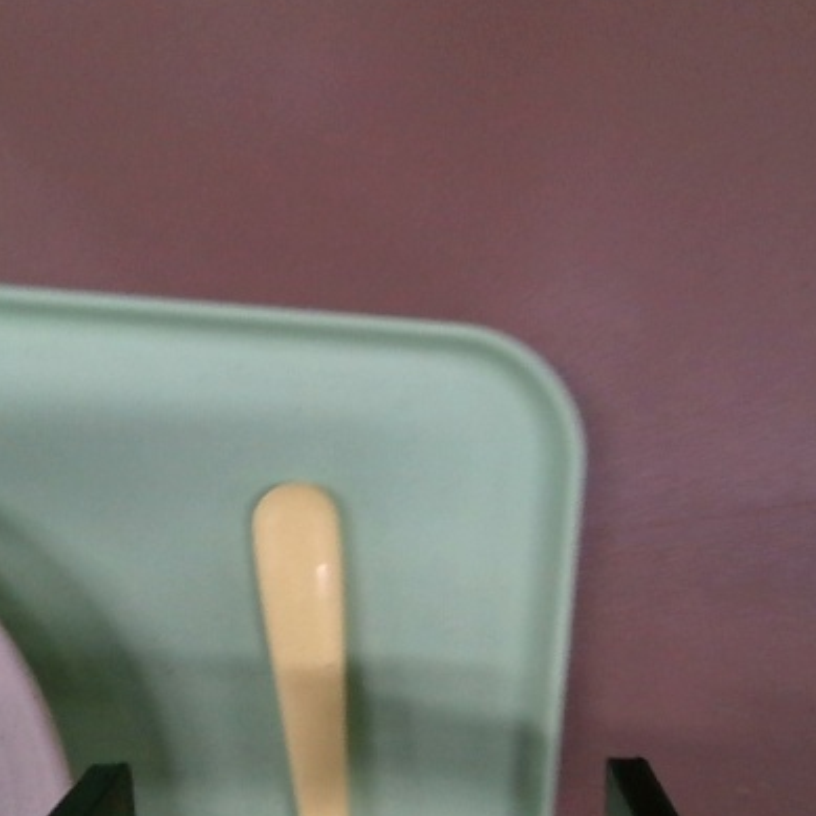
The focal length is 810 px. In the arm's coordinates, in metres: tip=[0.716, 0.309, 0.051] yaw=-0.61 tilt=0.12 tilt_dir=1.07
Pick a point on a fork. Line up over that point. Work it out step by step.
Fork: pixel (315, 731)
Spot straight below the gripper: (384, 705)
Offset right in the image ≈ -0.018 m
Offset up in the image ≈ -0.005 m
Image right, in the arm's axes = (cos(yaw), sin(yaw)) = (cos(-0.61), sin(-0.61)) = (0.820, -0.573)
Image up, in the arm's axes = (-sin(yaw), cos(yaw)) = (0.573, 0.820)
Move = offset right × image right + offset up × image up = -0.018 × (0.820, -0.573) + (-0.005) × (0.573, 0.820) = (-0.018, 0.006) m
Target = tip + move = (0.716, 0.309) + (-0.018, 0.006) = (0.698, 0.315) m
Length of the move = √((-0.018)² + 0.006²) = 0.019 m
Lined up before moving (within 0.02 m)? 0.019 < 0.02, so yes
